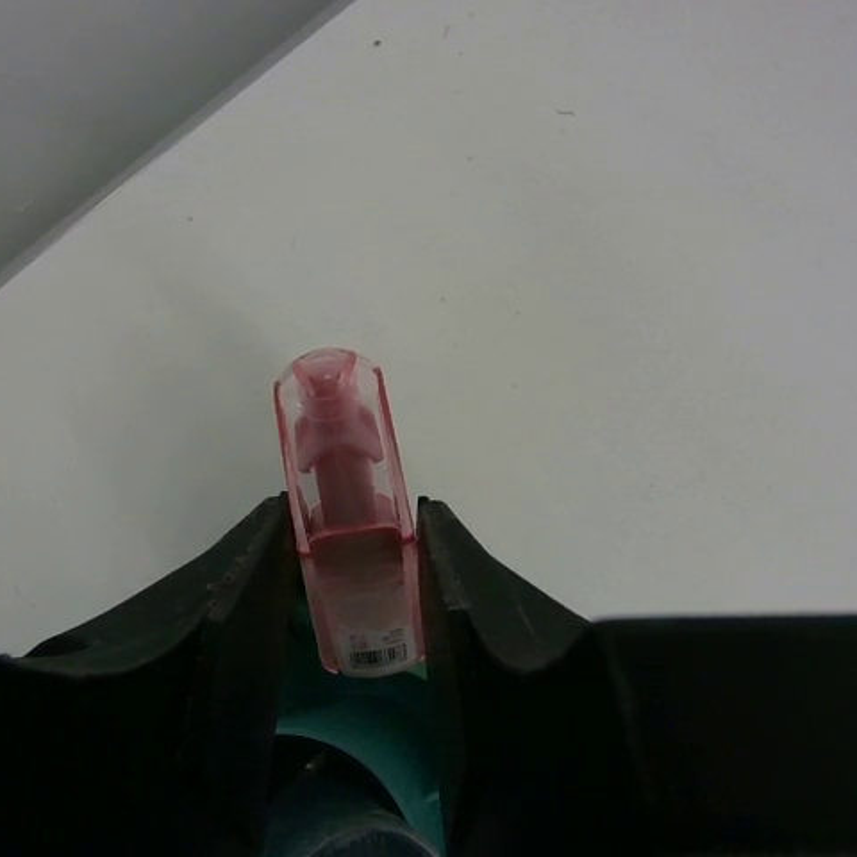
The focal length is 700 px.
The gap between the jaw tips and the pink marker at pixel (343, 516) is about 0.5 in.
